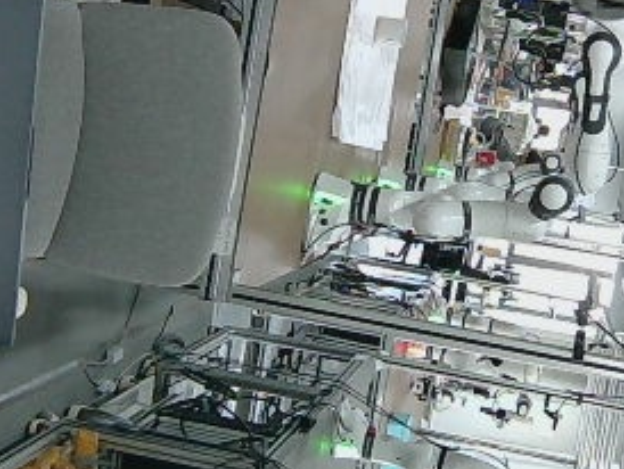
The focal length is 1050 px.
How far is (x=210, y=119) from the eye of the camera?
1.247 metres

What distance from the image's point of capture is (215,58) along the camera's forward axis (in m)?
1.240

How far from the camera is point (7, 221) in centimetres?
90.6

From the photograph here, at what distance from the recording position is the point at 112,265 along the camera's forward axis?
50.87 inches

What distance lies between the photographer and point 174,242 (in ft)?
4.168

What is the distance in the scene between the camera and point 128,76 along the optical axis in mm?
1268

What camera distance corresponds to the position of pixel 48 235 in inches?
50.77

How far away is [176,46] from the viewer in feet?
4.102

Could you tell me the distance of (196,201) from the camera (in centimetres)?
125.9

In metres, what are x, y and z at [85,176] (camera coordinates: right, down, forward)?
(-0.270, -0.070, 1.294)
